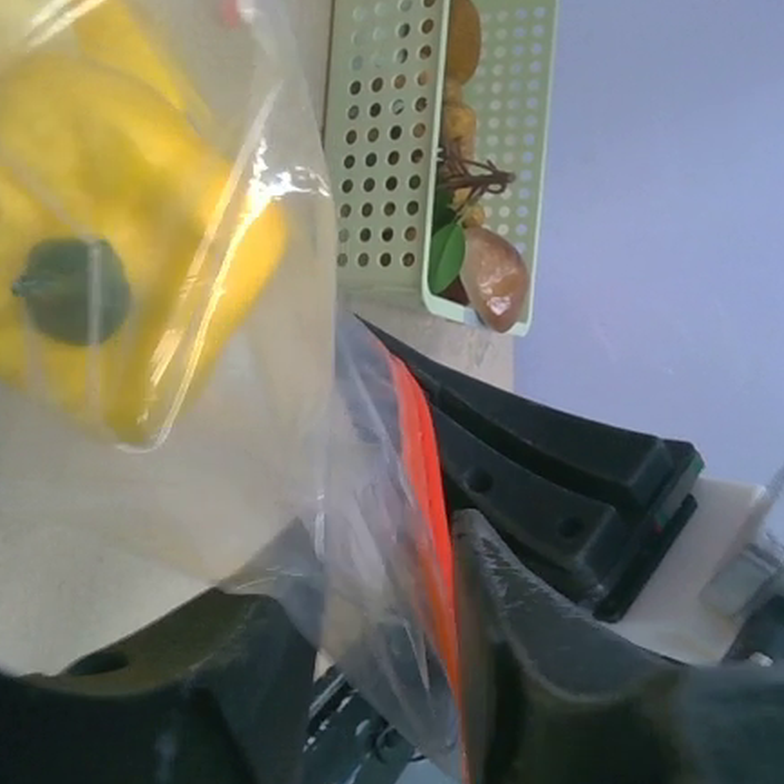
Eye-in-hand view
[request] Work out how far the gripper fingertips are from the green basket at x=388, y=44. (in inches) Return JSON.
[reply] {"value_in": 13.9}
